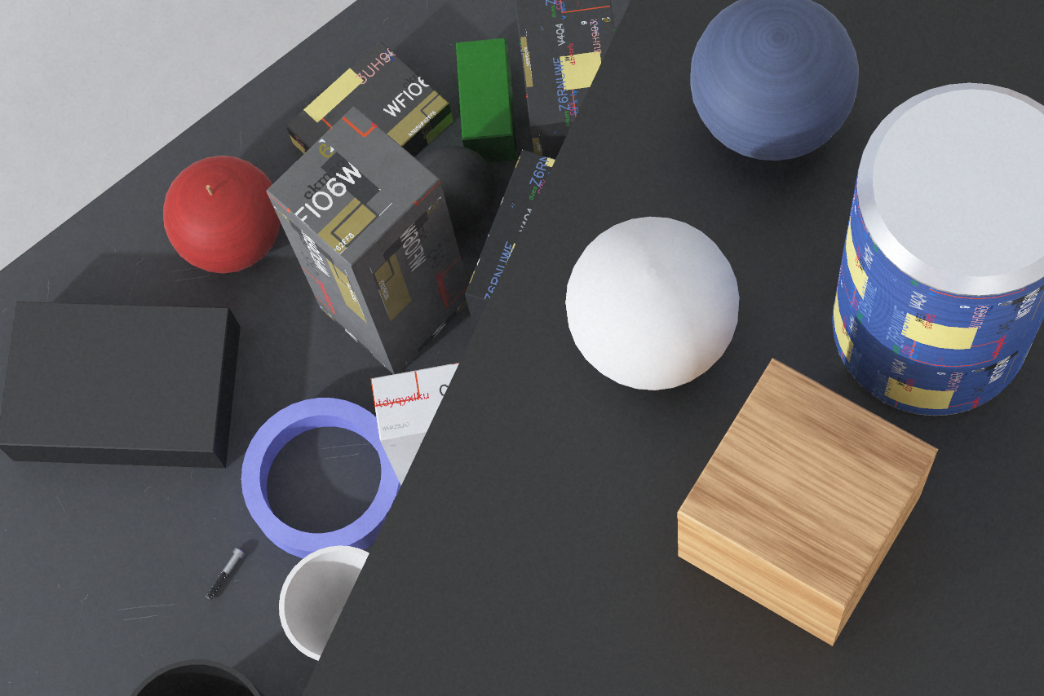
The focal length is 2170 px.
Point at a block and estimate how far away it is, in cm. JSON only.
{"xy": [486, 99], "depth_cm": 139.6}
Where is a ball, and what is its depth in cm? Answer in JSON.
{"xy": [774, 77], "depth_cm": 70.5}
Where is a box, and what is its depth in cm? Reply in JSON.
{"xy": [373, 239], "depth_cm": 120.2}
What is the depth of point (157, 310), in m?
1.367
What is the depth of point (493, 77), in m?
1.401
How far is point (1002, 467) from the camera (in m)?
0.712
